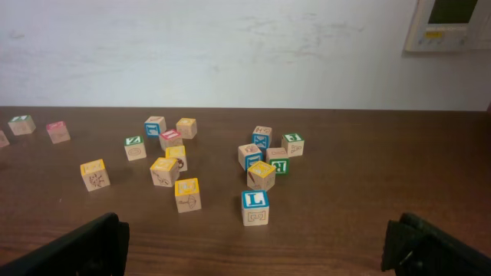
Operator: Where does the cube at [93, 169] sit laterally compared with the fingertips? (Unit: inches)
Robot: Approximately 8.9 inches left.
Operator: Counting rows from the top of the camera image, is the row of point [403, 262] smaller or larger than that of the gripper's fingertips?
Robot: The row number is larger for point [403, 262].
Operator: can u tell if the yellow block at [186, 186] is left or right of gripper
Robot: It's left for the yellow block at [186, 186].
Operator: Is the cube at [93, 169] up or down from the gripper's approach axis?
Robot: You'd move down.
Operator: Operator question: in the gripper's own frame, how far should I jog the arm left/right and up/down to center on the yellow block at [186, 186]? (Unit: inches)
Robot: Go 3.0 inches left and 4.9 inches down.
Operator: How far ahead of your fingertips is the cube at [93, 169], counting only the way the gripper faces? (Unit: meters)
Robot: Approximately 0.242 meters.
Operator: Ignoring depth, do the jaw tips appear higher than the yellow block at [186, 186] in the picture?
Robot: No.
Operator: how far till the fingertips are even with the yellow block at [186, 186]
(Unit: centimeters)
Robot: Around 20.0 centimeters to go.
